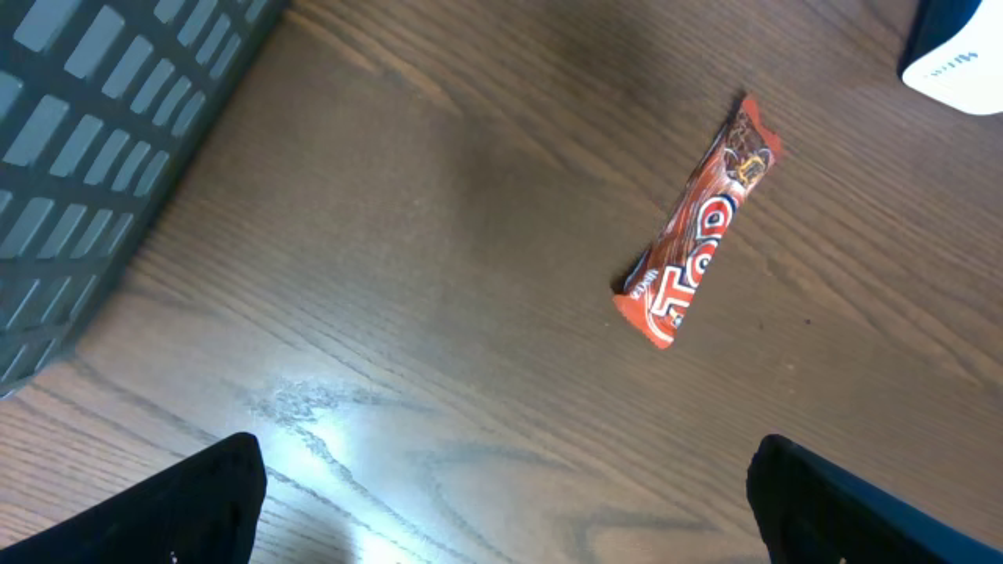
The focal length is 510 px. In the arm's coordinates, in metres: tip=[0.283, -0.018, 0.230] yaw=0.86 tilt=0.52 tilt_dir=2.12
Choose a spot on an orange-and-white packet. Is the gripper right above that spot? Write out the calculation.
Orange-and-white packet: at (652, 303)
Spot straight below the gripper: (438, 346)
Offset right in the image ~ 0.137 m
Offset up in the image ~ 0.031 m
Image right, in the arm's axes = (cos(yaw), sin(yaw)) = (cos(0.86), sin(0.86)) = (0.652, 0.758)
Image up, in the arm's axes = (-sin(yaw), cos(yaw)) = (-0.758, 0.652)
Move = offset right * image right + offset up * image up = 0.137 * (0.652, 0.758) + 0.031 * (-0.758, 0.652) = (0.066, 0.124) m
Target = tip + move = (0.283, -0.018) + (0.066, 0.124) = (0.349, 0.106) m
Distance to move = sqrt(0.066**2 + 0.124**2) = 0.140 m
Lined up (within 0.02 m)? 0.140 >= 0.02, so no
